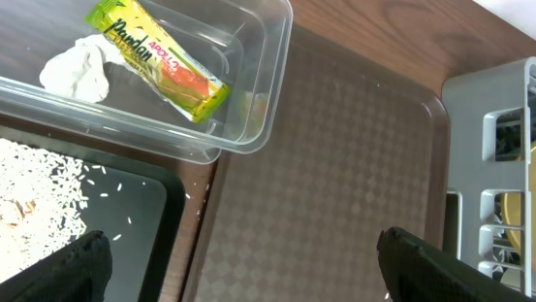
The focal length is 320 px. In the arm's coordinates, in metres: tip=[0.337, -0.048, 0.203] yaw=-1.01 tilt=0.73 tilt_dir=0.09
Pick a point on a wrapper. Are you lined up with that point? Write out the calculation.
Wrapper: pixel (158, 53)
Where the gripper would land if it went straight down: (154, 209)
Gap right in the picture ≈ -0.007 m
Gap up in the picture ≈ 0.140 m
Picture right, in the arm's axes = (cos(yaw), sin(yaw)) = (cos(-1.01), sin(-1.01)) = (0.532, -0.847)
Picture up, in the arm's axes = (-sin(yaw), cos(yaw)) = (0.847, 0.532)
Move = gap right * picture right + gap up * picture up = -0.007 * (0.532, -0.847) + 0.140 * (0.847, 0.532) = (0.115, 0.080) m
Goal = tip + move = (0.337, -0.048) + (0.115, 0.080) = (0.452, 0.032) m
Length of the move = sqrt(0.115^2 + 0.080^2) = 0.140 m
Lined up (within 0.02 m)? 0.140 >= 0.02, so no
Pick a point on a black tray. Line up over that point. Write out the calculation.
Black tray: pixel (139, 221)
Where the gripper would land if it went straight down: (154, 209)
Gap right in the picture ≈ -0.012 m
Gap up in the picture ≈ -0.010 m
Picture right, in the arm's axes = (cos(yaw), sin(yaw)) = (cos(-1.01), sin(-1.01)) = (0.532, -0.847)
Picture up, in the arm's axes = (-sin(yaw), cos(yaw)) = (0.847, 0.532)
Move = gap right * picture right + gap up * picture up = -0.012 * (0.532, -0.847) + (-0.010) * (0.847, 0.532) = (-0.015, 0.005) m
Goal = tip + move = (0.337, -0.048) + (-0.015, 0.005) = (0.322, -0.043) m
Length of the move = sqrt((-0.015)^2 + 0.005^2) = 0.016 m
Lined up before moving (within 0.02 m)? 0.016 < 0.02, so yes
